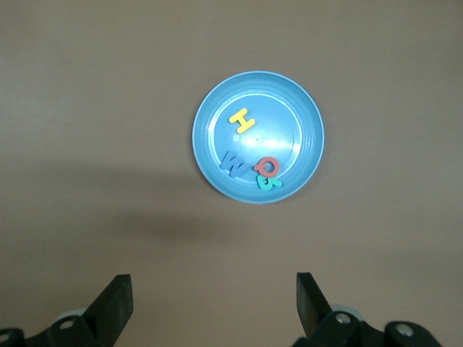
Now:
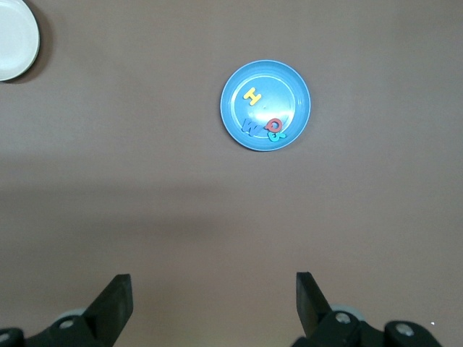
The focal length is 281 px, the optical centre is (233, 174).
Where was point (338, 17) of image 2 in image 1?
[374, 30]
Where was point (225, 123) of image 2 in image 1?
[196, 154]
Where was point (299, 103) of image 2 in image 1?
[308, 139]
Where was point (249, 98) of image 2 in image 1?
[237, 123]
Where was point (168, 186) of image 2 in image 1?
[102, 233]
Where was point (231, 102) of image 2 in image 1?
[210, 125]
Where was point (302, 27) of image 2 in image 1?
[324, 36]
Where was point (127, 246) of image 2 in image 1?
[25, 316]
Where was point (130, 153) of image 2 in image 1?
[50, 178]
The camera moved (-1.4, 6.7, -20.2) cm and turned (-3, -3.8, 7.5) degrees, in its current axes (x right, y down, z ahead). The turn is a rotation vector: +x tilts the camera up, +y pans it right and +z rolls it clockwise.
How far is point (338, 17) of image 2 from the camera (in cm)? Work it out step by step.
Match in image 1: (374, 30)
Lens distortion: small
With the camera's turn undone = (374, 30) rotated by (3, 3.8, -7.5) degrees = (380, -14)
Disparity in x = 380 - 338 = 42 px
Pixels from centre = 380 - 233 = 147 px
Depth = (focal length * move right - pixels from centre * move ahead) / disparity = (281 * (-1.4) - 147 * (-20.2)) / 42 = (-393.4 - (-2969.4)) / 42 = 2576 / 42 = 61.3 cm
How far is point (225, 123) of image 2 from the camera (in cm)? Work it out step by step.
Match in image 1: (196, 154)
Lens distortion: small
With the camera's turn undone = (196, 154) rotated by (3, 3.8, -7.5) degrees = (211, 143)
Disparity in y = 143 - 123 = 20 px
Pixels from centre = 143 - 174 = -31 px
Depth = (focal length * move down - pixels from centre * move ahead) / disparity = (281 * 6.7 - (-31) * (-20.2)) / 20 = (1882.7 - 626.2) / 20 = 1256.5 / 20 = 62.8 cm
